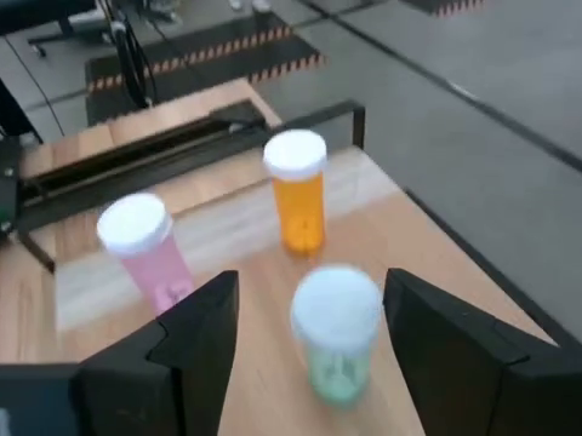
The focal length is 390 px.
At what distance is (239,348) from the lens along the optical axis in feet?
0.561

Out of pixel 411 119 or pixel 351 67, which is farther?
pixel 351 67

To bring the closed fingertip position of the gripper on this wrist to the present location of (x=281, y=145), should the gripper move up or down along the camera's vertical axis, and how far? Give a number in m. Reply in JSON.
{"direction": "up", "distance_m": 0.051}

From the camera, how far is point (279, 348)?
170 mm

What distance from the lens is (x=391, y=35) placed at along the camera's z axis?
8.662ft

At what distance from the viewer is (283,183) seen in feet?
0.563

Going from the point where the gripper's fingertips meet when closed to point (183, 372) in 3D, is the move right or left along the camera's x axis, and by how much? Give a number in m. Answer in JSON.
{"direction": "left", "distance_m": 0.024}

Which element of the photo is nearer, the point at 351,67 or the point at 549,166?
the point at 549,166

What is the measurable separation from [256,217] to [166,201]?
269 mm

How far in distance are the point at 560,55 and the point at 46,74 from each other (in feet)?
10.670

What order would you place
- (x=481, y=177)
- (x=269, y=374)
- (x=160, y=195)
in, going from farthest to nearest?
(x=481, y=177) > (x=160, y=195) > (x=269, y=374)

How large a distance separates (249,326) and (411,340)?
0.101 m

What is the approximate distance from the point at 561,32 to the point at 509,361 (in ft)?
10.254

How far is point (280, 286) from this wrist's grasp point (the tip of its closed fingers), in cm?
8.5

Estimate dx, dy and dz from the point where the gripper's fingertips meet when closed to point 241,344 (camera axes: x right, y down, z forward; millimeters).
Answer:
(-28, 37, 63)

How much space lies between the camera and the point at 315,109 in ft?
6.925

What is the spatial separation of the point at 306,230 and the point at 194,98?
19.18 inches

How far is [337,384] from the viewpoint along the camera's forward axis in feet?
0.481

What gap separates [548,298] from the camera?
125.5 centimetres

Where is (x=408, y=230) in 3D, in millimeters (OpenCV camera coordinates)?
(61, 7, 209)

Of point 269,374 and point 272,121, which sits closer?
point 269,374

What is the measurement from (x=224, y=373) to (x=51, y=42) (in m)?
3.756

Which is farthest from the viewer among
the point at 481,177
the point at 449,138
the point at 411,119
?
the point at 411,119

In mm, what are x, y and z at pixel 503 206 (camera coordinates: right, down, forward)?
(820, -44, 1540)

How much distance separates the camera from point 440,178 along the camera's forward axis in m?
1.677

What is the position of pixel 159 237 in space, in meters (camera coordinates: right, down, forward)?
(-0.050, 0.008, 0.146)

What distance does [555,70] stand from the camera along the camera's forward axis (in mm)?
2166
